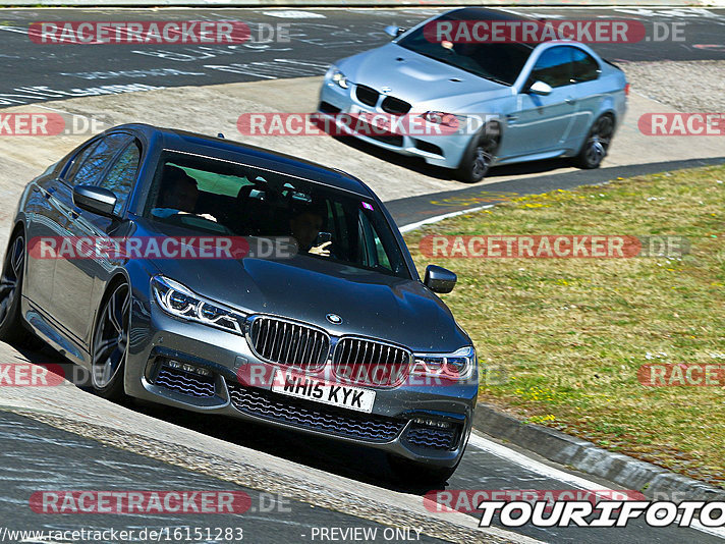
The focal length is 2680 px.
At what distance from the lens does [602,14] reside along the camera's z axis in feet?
228

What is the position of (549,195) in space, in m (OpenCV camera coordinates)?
(2.34, -0.96, 33.62)

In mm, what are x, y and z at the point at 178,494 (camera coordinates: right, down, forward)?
(-783, 948, 11423)

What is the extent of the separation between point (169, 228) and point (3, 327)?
281cm

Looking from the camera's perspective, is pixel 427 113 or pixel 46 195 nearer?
pixel 46 195

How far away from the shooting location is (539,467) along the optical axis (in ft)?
54.8

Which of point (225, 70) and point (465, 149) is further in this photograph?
point (225, 70)

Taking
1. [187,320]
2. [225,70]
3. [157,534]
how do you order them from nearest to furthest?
[157,534], [187,320], [225,70]

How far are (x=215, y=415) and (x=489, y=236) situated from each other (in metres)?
15.1

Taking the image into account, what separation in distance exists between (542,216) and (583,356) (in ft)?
32.2

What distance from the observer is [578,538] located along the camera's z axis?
44.6 feet

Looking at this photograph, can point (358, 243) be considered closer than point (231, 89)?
Yes

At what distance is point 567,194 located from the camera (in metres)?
33.8

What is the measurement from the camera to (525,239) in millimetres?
28857

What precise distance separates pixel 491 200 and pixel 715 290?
6524mm

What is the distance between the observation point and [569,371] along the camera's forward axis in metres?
20.5

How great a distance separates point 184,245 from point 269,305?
1.15 metres

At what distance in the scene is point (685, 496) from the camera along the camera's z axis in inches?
632

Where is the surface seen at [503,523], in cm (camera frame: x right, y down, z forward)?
(72, 127, 1361)

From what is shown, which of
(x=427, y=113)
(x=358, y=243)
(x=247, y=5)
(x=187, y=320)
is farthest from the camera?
(x=247, y=5)

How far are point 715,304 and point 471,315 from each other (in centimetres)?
339

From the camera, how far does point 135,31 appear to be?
46.4 metres

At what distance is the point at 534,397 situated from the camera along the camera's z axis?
18983 mm
